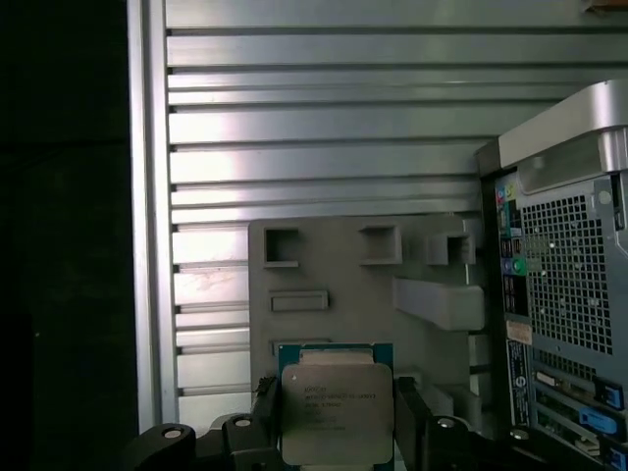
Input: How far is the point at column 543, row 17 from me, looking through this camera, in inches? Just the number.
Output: 16.6
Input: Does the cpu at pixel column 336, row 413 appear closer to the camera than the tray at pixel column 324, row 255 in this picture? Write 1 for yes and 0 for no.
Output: 1
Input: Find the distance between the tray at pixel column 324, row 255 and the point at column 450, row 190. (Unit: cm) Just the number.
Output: 14.9
